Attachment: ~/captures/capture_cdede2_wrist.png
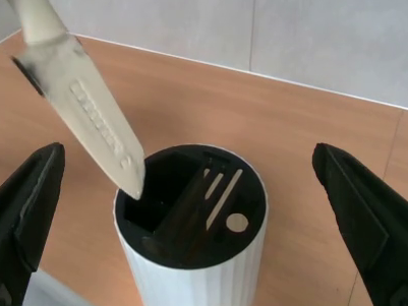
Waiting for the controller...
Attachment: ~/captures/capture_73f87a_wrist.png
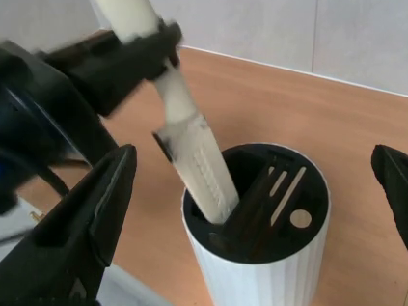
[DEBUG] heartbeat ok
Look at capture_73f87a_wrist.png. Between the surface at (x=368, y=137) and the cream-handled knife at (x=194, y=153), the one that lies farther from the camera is the surface at (x=368, y=137).
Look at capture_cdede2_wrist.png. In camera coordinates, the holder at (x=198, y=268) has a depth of 27.6 centimetres.
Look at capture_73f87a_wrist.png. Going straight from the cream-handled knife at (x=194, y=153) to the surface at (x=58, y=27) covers 99.9 centimetres.
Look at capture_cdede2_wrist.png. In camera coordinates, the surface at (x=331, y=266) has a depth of 49.7 centimetres.
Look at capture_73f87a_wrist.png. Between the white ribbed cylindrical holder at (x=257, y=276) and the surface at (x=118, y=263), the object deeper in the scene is the surface at (x=118, y=263).
